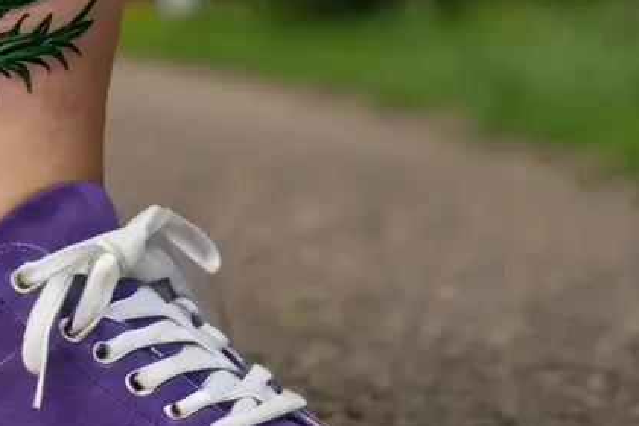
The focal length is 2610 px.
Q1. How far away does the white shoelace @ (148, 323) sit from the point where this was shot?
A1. 34.3 in.

